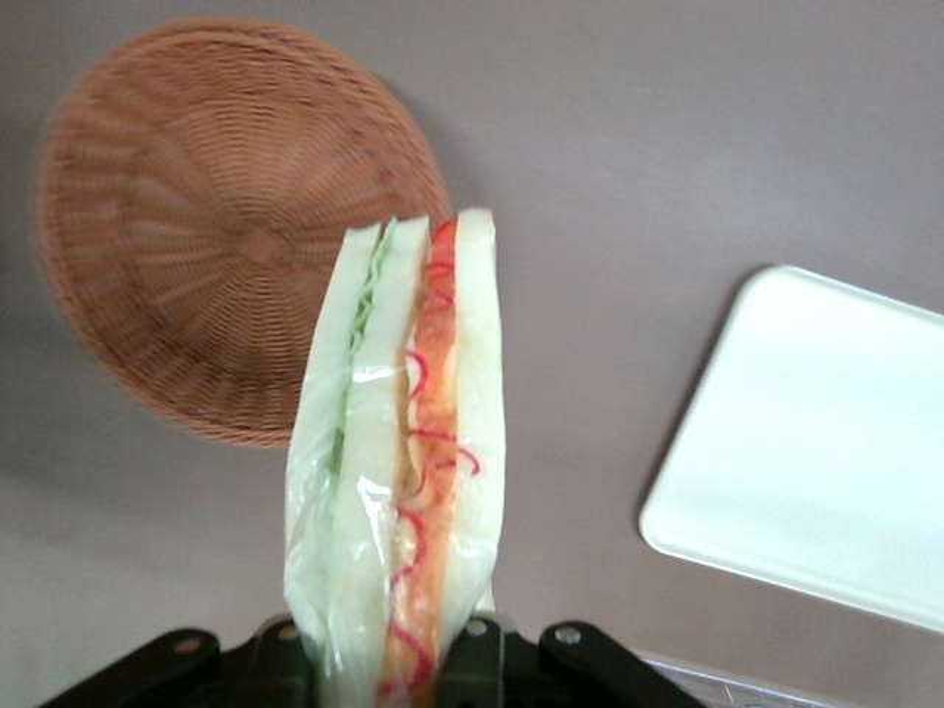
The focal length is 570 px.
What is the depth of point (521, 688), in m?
0.10
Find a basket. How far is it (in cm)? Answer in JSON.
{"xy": [223, 223], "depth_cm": 43.1}
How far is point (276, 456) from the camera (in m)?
0.50
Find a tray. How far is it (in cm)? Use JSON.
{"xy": [813, 441], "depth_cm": 48.0}
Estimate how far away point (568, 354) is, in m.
0.47
